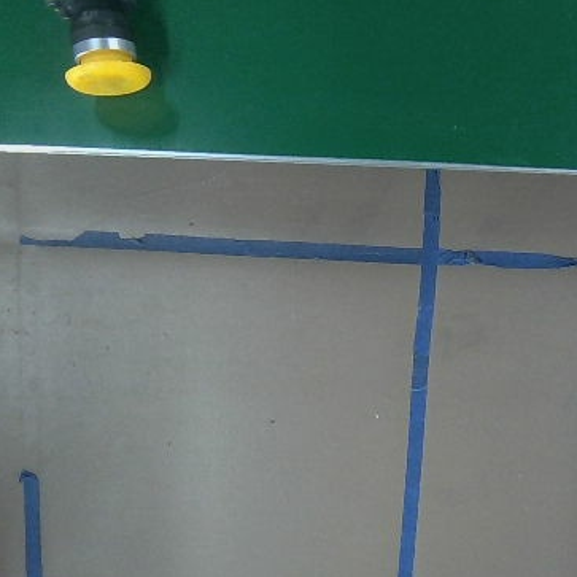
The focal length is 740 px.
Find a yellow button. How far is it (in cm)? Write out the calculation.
Location: (104, 72)
Opposite edges: (67, 73), (150, 73)
Size in the image = 150 − 67 = 83 px
Actual size ≈ 3.7 cm
Depth = focal length × actual size ÷ size in the image = 740 × 3.7 ÷ 83 = 33.0 cm
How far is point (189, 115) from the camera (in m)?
0.369
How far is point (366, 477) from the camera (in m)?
0.483
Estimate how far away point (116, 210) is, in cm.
44.5
